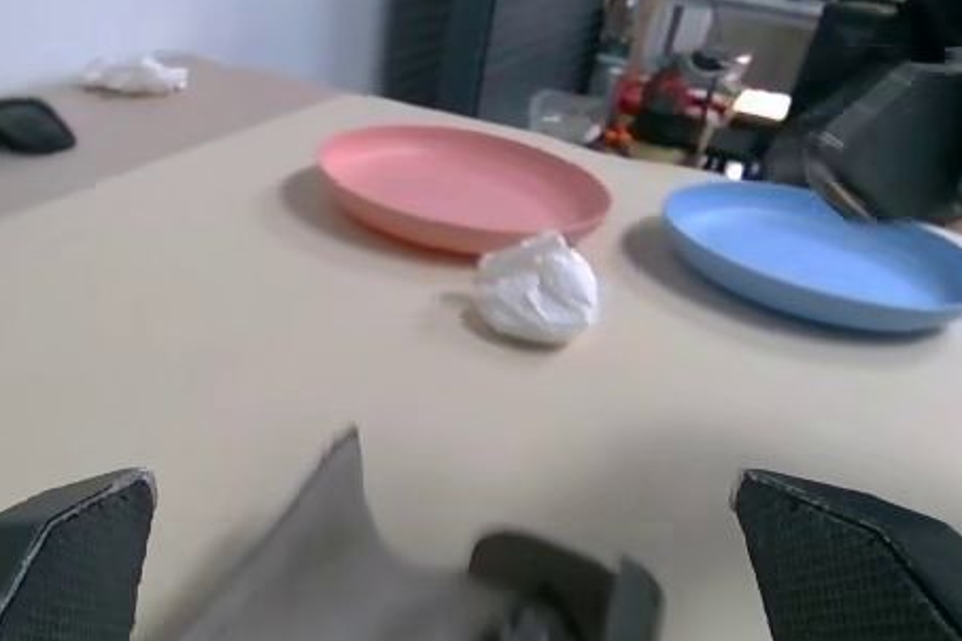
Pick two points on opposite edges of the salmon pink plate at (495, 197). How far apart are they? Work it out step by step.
Actual size: about 18.2 cm
Endpoints: (319, 162), (601, 219)
Size in pixels = sqrt((601 - 319)^2 + (219 - 162)^2) = 288 px
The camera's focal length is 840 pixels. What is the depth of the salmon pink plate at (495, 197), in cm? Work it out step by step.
Distance from the camera = focal length * actual size / size in pixels = 840 * 18.2 / 288 = 53.1 cm
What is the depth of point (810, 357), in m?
0.426
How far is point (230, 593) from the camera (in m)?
0.238
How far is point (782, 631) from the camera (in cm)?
9.1
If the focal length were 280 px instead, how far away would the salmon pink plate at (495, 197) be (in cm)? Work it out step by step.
Distance from the camera = focal length * actual size / size in pixels = 280 * 18.2 / 288 = 17.7 cm
